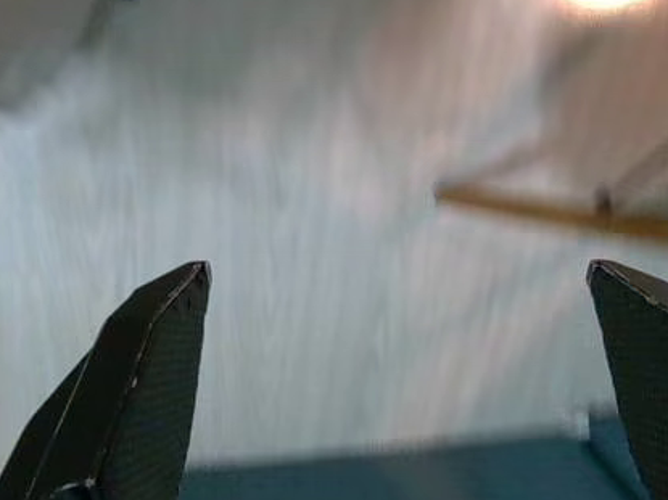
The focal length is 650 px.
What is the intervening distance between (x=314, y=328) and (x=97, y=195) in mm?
273

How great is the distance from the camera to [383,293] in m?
0.738

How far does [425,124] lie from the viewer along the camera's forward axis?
65.6 cm

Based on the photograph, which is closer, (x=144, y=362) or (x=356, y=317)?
(x=144, y=362)

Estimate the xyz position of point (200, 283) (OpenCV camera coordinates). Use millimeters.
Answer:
(-22, 5, 108)

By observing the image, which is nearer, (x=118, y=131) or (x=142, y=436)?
(x=142, y=436)

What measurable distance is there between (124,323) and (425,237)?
2.120ft

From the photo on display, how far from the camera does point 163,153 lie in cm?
59.7

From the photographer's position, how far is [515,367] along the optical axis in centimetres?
83.7

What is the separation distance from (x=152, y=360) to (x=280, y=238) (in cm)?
58.7

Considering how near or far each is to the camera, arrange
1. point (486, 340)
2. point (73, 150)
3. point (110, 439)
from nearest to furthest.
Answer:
point (110, 439)
point (73, 150)
point (486, 340)

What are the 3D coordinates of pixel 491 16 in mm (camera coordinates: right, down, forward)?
(154, -227, 616)

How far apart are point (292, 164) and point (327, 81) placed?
0.289 ft

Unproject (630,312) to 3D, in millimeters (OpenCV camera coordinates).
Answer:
(45, 9, 99)

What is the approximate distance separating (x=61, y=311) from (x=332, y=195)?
0.289 m

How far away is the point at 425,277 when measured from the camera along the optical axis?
74.3 cm

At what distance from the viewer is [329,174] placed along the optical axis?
0.654m

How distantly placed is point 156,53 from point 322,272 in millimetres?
281

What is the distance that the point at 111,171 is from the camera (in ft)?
1.939

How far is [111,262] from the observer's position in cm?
63.7

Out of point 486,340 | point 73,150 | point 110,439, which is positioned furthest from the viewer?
point 486,340

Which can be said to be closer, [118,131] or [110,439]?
[110,439]

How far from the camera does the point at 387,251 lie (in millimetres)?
713
